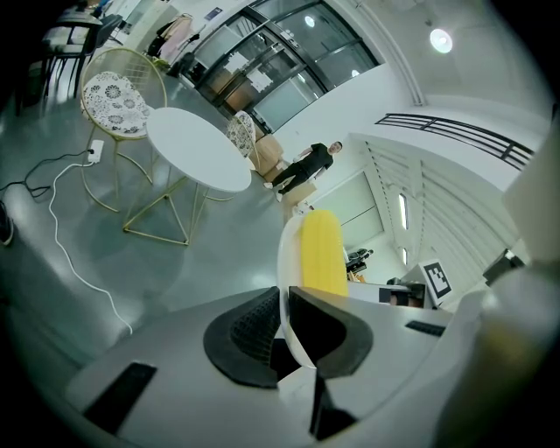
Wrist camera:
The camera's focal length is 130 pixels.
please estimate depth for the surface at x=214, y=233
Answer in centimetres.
106.2 centimetres
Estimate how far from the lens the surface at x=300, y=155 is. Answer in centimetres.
225.4 centimetres
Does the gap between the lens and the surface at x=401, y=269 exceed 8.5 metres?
nope
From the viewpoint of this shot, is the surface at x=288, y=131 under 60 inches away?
nope
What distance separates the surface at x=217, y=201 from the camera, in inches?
50.3 inches
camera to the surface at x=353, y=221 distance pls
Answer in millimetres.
4754 millimetres
